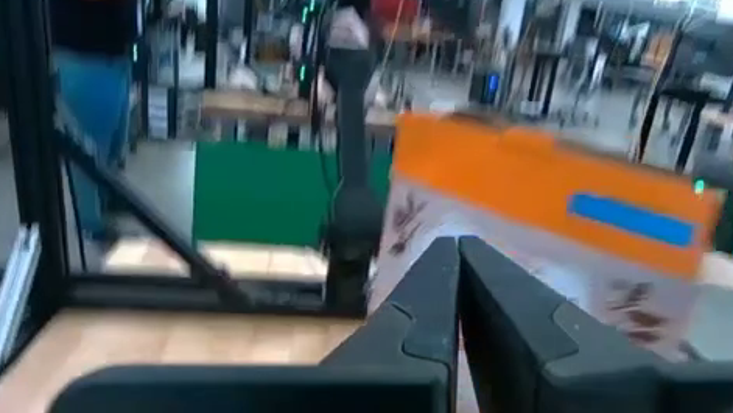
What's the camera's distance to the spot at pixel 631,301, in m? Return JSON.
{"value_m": 0.269}

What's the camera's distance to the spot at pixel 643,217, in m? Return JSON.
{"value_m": 0.256}

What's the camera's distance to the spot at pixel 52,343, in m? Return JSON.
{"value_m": 0.591}

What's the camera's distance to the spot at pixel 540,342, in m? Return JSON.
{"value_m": 0.063}

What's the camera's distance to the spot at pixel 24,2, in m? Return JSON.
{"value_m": 0.517}

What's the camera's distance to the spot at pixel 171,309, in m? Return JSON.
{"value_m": 0.663}

